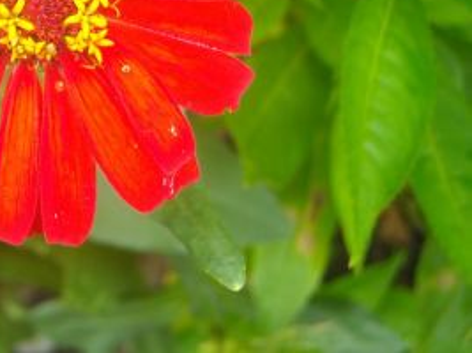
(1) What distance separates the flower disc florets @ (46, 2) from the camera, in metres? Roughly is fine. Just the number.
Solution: 0.24
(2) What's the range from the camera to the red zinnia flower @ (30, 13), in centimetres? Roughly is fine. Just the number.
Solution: 24
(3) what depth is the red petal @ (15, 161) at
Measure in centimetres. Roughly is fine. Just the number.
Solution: 23
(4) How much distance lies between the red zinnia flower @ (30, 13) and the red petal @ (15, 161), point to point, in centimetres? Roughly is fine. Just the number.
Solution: 2
